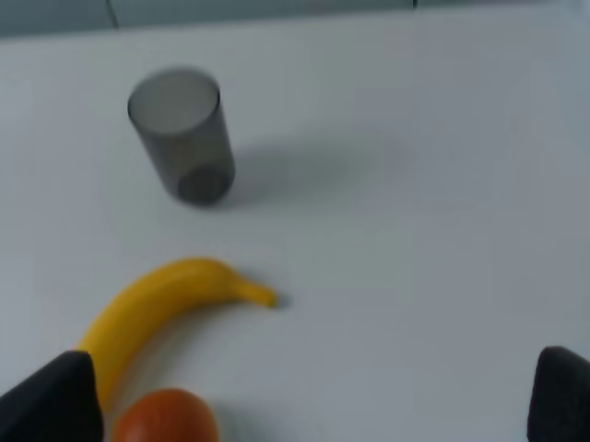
How far away from the viewer does the cup at 182,135 sit, in cm? Round it.
40 cm.
What's the depth to pixel 494,215, in cm? Round it.
47 cm.
camera to pixel 405,149 longer than camera to pixel 206,290?
Yes.
distance pixel 413,57 and the cup at 182,135
Report lengths in cm. Round it.
29 cm.
Camera distance of pixel 88,216, in cm? Round it.
49 cm.
how far pixel 494,215 from pixel 554,146
Report lengths in cm. Round it.
10 cm.
Give the depth of pixel 413,57 relative to the camera. Report lengths in cm. Round it.
58 cm.
